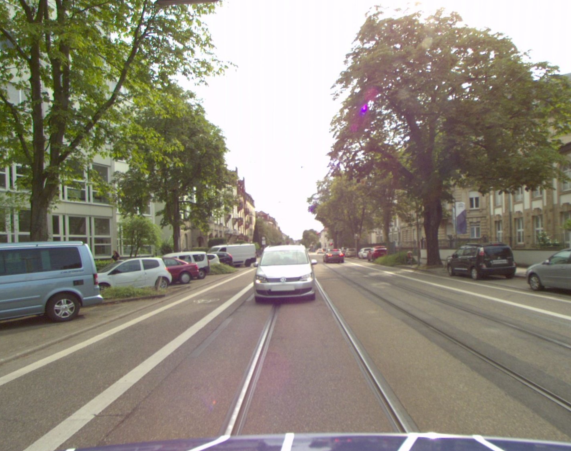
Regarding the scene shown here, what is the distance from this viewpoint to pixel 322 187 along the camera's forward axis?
70.5 metres

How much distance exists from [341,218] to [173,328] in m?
48.3

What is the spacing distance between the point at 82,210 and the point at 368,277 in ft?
62.7

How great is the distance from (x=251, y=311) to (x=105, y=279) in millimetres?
7154

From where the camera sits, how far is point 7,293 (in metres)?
8.07

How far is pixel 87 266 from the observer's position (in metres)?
9.27

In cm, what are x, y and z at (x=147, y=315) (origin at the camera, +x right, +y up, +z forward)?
(-381, -251, 1000)

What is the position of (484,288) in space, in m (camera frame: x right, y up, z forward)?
(7.58, -2.42, 13.70)

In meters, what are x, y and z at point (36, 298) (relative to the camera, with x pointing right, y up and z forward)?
(-5.71, -1.71, 8.38)

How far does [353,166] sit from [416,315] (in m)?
20.5

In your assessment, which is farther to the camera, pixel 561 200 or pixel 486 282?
pixel 561 200

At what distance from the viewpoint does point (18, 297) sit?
8165 mm

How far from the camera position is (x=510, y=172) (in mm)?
18623

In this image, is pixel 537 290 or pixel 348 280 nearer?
pixel 537 290

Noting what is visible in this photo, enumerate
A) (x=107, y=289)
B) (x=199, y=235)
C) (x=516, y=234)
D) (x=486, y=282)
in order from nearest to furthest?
(x=107, y=289), (x=486, y=282), (x=516, y=234), (x=199, y=235)

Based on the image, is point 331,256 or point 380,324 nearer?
point 380,324

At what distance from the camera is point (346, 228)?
6129 cm

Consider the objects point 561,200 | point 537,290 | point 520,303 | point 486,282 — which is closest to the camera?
point 520,303

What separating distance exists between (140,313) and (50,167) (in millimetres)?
5548

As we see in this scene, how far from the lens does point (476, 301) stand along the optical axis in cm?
1041

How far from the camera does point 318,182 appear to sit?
233 ft

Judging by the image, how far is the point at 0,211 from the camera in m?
17.1

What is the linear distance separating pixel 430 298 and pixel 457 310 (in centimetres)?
213
